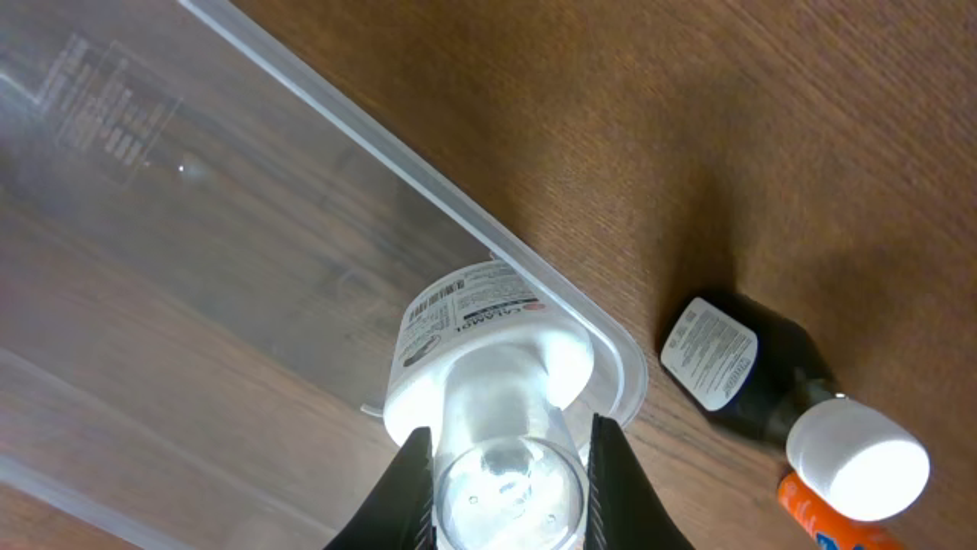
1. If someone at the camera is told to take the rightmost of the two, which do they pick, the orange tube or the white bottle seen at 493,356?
The orange tube
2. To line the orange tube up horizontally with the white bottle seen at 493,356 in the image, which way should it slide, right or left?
Left
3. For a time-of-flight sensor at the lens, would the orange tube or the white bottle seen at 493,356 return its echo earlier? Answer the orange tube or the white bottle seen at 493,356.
The white bottle
